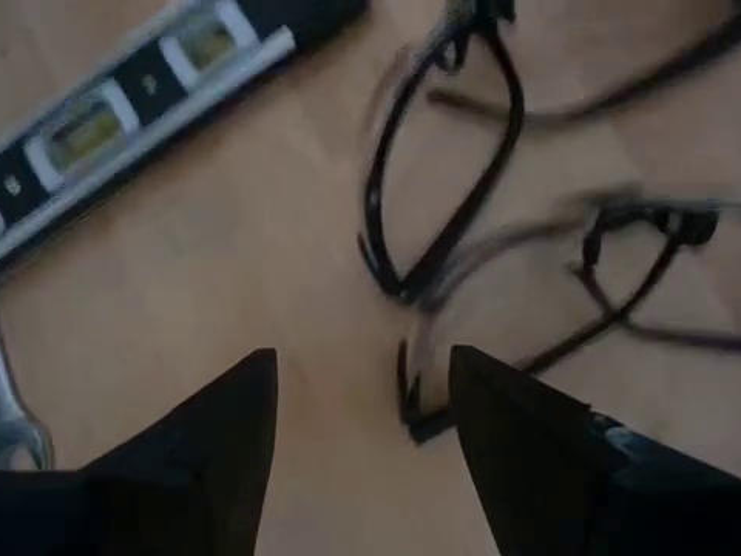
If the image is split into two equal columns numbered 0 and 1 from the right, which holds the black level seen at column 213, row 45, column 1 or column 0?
column 1
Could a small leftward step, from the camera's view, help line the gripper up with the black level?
yes
